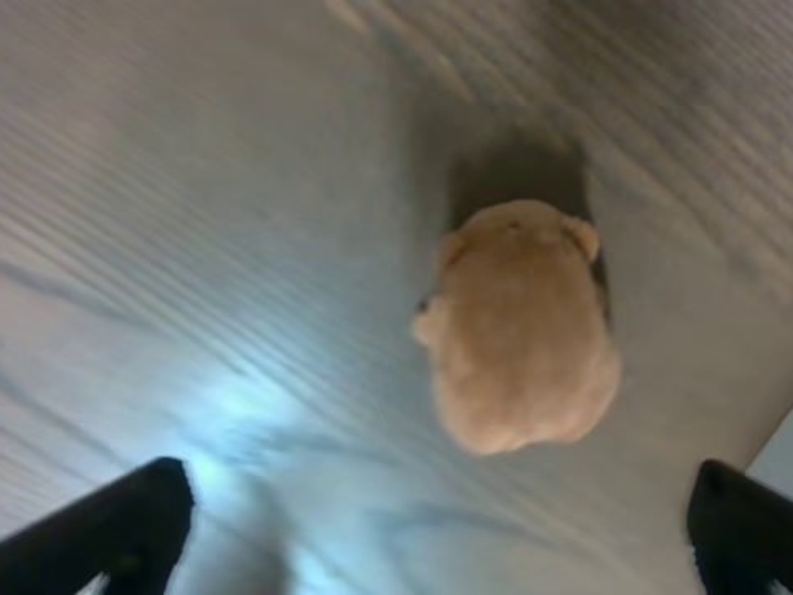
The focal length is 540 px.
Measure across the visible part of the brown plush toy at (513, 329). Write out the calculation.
Actual size ~ 10.3 cm
Endpoints: (492, 206), (534, 442)
Size in the image = sqrt((534 - 492)**2 + (442 - 206)**2) = 240 px
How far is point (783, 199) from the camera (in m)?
0.29
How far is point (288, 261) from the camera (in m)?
0.27
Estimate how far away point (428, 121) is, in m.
0.27
